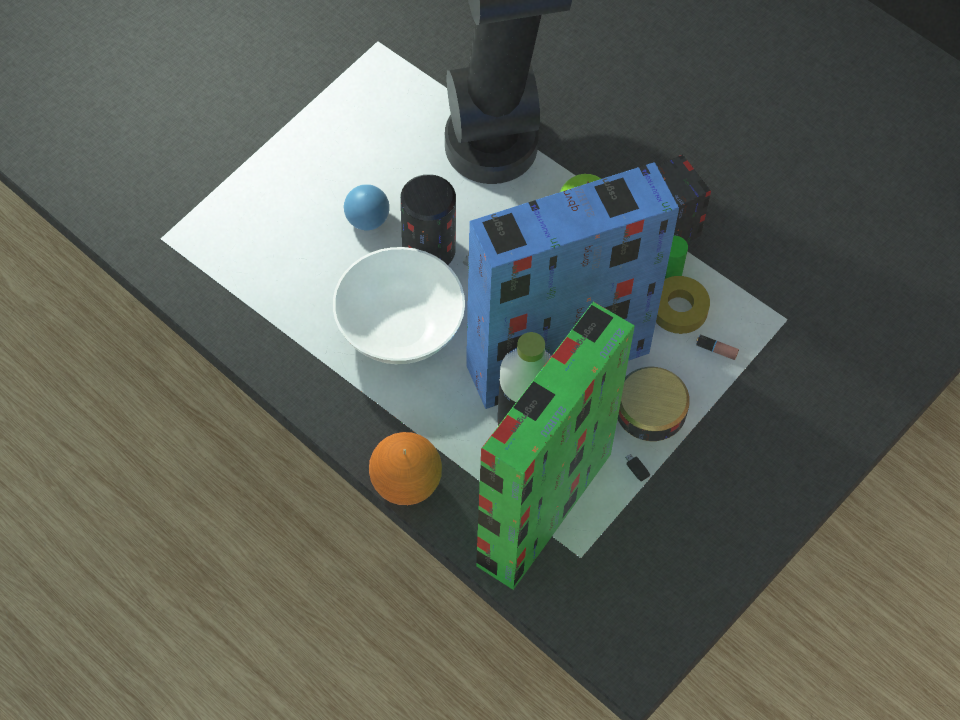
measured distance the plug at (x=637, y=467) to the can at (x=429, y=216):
0.38 metres
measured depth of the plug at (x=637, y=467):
2.07 metres
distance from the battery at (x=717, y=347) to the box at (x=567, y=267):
0.32 metres
